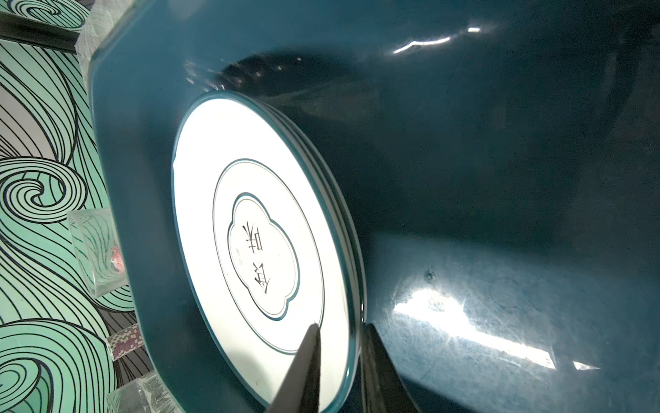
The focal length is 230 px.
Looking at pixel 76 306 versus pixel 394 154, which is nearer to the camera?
pixel 394 154

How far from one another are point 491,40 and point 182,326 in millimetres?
308

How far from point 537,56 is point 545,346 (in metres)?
0.11

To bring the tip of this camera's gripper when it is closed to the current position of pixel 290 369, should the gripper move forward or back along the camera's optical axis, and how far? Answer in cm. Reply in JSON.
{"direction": "back", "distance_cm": 2.6}

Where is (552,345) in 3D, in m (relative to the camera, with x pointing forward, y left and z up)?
(0.097, -0.089, -0.056)

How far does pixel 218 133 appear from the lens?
0.15 metres

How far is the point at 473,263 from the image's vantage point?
0.11 meters

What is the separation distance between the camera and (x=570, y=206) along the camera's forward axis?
8.5cm

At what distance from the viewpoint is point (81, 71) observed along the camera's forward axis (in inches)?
17.17

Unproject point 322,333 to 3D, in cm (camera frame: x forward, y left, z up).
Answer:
(13.3, 1.0, -7.0)

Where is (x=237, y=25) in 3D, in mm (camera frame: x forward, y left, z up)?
(107, 47, 77)

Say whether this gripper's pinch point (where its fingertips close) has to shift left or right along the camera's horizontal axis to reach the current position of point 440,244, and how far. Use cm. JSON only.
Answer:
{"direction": "right", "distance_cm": 5.1}

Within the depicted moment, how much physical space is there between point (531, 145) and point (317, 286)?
0.379ft

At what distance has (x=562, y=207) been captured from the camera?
8.7 cm

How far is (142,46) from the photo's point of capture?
0.410 feet

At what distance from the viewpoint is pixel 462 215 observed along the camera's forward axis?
0.11m

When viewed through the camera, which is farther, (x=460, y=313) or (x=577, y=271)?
(x=460, y=313)

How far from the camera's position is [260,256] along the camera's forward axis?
167 mm

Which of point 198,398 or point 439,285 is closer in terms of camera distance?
point 439,285

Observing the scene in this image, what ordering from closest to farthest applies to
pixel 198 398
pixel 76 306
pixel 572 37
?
pixel 572 37 → pixel 198 398 → pixel 76 306

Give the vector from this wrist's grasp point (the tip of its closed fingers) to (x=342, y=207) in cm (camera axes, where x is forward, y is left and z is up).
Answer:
(1.4, -0.3, 4.9)

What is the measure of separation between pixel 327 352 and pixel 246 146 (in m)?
0.12

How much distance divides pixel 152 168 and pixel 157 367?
16.6 centimetres

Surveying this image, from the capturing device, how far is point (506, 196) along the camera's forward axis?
96mm

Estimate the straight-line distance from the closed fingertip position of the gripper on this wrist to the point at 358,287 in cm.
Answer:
2.1

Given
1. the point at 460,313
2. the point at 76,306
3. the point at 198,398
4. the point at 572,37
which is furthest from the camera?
the point at 76,306

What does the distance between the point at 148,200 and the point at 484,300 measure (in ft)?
0.86
